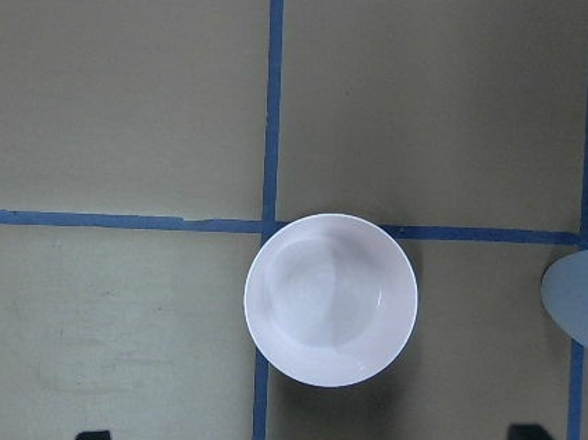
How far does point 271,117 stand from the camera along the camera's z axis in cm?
48.1

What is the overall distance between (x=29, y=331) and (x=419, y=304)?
29.3cm

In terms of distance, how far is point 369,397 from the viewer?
49.4cm

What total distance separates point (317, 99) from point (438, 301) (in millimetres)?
178

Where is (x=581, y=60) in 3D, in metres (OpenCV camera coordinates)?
(0.215, -0.120, 0.495)

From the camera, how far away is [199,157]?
1.569 ft

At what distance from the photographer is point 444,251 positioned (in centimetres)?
49.4

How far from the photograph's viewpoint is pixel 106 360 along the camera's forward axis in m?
0.479

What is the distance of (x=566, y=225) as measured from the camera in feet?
1.639

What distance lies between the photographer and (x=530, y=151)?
1.624ft

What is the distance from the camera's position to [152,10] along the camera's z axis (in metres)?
0.472

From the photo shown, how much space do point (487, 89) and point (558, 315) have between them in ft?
0.566

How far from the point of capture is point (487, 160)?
0.493 metres

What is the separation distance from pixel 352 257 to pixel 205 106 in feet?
0.517

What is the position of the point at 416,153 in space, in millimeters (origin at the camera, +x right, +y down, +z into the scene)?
(91, -50, 489)

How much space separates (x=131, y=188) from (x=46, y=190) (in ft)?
0.207

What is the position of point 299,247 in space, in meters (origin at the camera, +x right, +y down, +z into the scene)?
(0.004, 0.021, 0.482)

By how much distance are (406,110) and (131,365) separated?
282 millimetres
